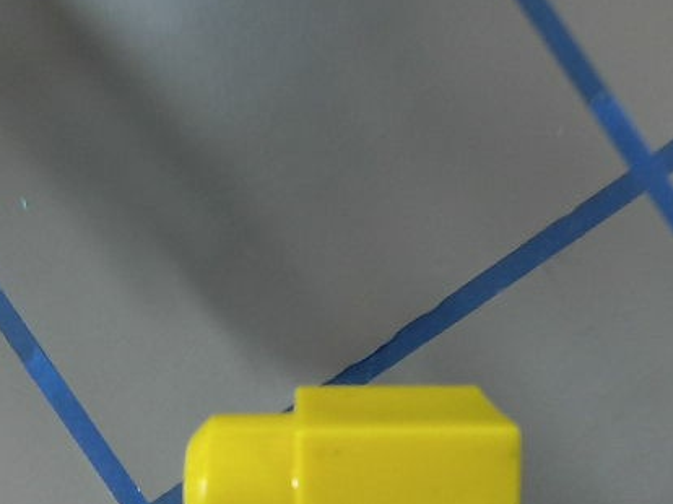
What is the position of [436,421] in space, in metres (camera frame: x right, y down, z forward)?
(0.018, 0.030, 0.135)

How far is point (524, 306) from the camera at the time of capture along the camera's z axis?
31.8cm

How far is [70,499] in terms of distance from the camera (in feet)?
1.056

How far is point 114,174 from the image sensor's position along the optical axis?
0.318 m

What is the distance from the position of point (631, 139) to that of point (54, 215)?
9.58 inches

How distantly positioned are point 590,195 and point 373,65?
4.11 inches

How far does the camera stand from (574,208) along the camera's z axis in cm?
31.5

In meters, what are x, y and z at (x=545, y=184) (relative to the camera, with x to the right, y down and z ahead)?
(0.086, -0.028, 0.316)

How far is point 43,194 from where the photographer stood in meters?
0.318

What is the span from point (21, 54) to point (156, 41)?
0.059m

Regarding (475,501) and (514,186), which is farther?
(514,186)

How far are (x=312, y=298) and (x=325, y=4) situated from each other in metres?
0.123

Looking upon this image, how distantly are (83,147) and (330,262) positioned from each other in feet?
0.383

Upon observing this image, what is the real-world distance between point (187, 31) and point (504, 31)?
13.2 cm

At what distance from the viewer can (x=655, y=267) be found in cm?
31.7

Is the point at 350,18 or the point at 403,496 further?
the point at 350,18

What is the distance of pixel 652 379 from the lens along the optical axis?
318mm

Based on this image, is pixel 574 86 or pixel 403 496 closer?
pixel 403 496

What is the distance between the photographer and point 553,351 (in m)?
0.318

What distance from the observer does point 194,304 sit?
0.320 m

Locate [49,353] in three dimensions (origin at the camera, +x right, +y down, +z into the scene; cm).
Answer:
(-12.5, 4.4, 32.0)
